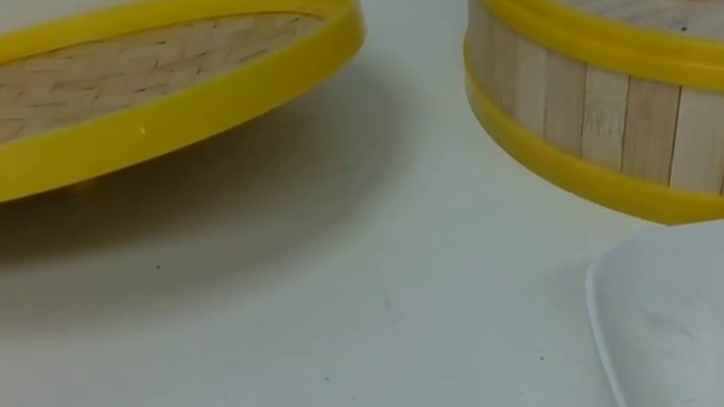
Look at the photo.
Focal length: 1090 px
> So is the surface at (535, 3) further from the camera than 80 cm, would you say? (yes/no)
No.
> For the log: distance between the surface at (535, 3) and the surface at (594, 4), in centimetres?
10.2 cm.
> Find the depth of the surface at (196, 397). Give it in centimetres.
35.4 cm.
